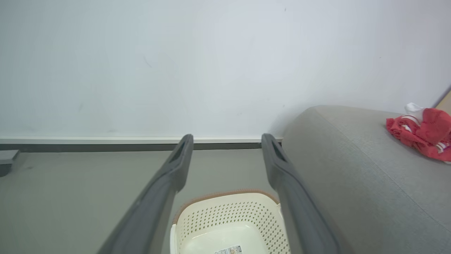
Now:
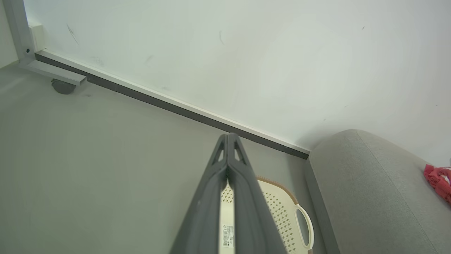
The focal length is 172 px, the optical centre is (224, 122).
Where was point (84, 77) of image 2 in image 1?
[17, 151]
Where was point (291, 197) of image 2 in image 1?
[272, 198]
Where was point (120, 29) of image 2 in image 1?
[36, 88]
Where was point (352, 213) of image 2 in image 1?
[334, 191]
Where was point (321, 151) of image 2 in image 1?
[290, 138]
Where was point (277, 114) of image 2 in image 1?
[236, 116]
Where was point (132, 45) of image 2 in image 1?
[56, 100]
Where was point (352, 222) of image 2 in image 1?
[337, 200]
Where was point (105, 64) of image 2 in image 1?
[36, 128]
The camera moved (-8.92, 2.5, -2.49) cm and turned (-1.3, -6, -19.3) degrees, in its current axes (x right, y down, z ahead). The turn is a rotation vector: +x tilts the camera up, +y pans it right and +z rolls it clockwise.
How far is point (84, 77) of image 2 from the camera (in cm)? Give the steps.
Same point in image 1: (17, 151)
Lens distortion: too large to triangulate
Estimated depth: about 54.1 cm
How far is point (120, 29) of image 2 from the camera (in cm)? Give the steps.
Same point in image 1: (36, 88)
Lens distortion: too large to triangulate
Estimated depth: about 51.4 cm
